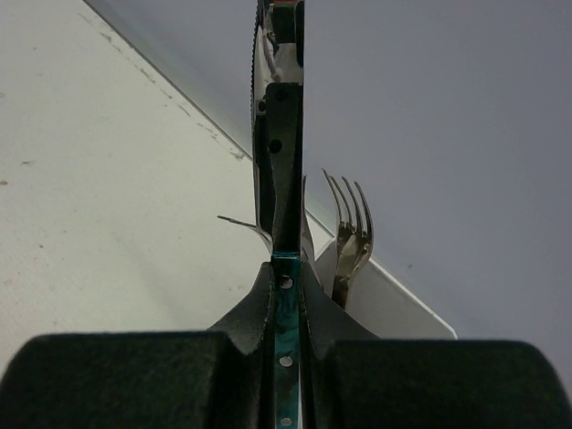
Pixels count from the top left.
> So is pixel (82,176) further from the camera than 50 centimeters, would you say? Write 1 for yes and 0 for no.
0
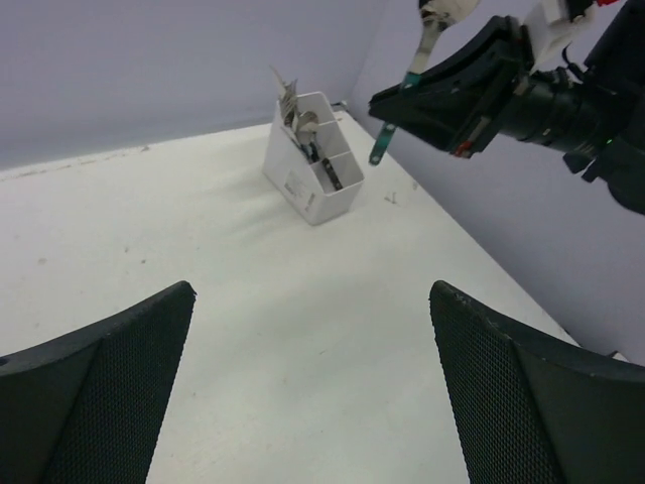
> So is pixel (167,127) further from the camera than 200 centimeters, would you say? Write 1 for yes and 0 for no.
0
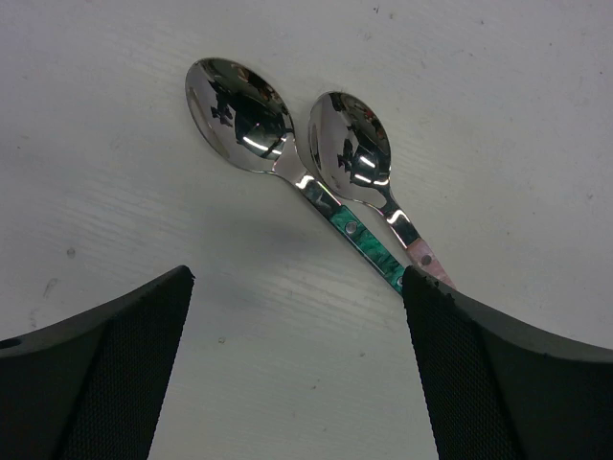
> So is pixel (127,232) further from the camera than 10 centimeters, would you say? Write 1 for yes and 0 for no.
1
